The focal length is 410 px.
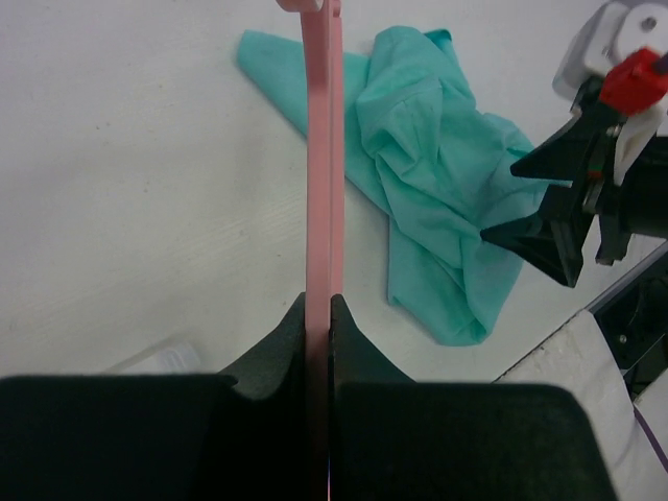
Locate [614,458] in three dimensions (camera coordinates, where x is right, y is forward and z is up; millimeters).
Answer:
(295, 434, -221)

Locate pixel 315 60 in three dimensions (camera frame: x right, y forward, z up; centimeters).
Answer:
(-0.7, 12.1, 5.8)

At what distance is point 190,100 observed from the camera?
1.123 feet

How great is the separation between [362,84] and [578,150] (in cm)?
20.6

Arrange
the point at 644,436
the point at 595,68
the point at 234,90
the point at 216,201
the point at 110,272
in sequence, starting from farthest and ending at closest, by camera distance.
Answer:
the point at 644,436 → the point at 234,90 → the point at 216,201 → the point at 110,272 → the point at 595,68

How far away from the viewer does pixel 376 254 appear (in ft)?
1.247

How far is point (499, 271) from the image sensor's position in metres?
0.370

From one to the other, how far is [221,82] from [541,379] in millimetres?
424

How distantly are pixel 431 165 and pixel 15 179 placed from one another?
1.043 feet

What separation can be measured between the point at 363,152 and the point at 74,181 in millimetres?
235

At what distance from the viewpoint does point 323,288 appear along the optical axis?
113 mm

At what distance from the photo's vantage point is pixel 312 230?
0.374 feet

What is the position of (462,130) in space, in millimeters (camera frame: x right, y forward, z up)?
(109, 361, 109)

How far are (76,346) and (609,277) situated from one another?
1.834ft

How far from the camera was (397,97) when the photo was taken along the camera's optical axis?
1.120ft

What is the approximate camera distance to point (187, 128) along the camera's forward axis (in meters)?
0.336

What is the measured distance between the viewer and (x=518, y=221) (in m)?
0.300

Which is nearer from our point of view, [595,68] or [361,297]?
[595,68]

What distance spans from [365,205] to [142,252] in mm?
197

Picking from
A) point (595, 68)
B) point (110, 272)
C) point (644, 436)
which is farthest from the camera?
point (644, 436)

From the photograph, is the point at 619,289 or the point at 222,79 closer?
the point at 222,79

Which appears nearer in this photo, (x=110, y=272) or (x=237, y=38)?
(x=110, y=272)

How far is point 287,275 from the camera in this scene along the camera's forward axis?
1.130 ft
